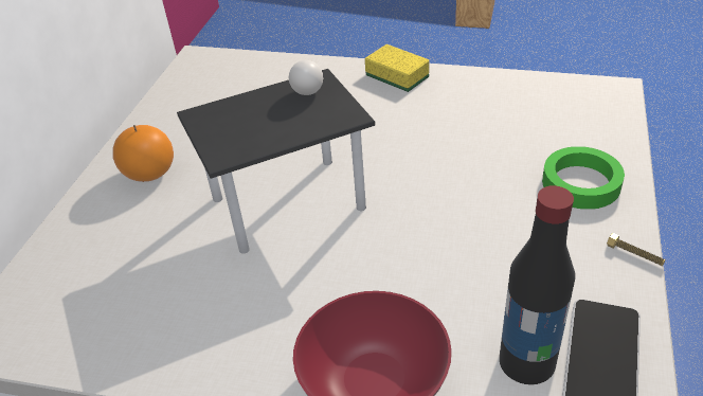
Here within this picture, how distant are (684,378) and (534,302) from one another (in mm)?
1026

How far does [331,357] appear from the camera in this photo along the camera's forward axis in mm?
753

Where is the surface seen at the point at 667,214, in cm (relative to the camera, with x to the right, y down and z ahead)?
(83.7, 4.3, 184.4)

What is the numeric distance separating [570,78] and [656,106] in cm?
122.9

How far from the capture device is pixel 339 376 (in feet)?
2.430

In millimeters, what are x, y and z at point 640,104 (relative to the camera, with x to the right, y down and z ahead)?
(447, -145, 1087)

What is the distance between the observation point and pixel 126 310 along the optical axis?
837mm

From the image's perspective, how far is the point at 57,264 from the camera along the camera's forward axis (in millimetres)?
904

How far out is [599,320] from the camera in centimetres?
76.7

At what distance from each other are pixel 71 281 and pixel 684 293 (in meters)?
1.365

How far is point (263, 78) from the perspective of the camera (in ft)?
3.970

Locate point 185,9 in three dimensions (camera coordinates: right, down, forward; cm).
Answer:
(-60.2, -68.7, 263.8)

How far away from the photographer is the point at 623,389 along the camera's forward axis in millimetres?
700

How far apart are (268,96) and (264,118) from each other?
4.7 cm

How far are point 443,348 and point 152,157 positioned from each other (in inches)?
19.29

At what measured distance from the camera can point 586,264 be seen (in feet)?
2.765

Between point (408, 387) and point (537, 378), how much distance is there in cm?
13.3

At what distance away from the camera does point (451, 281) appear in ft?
2.746
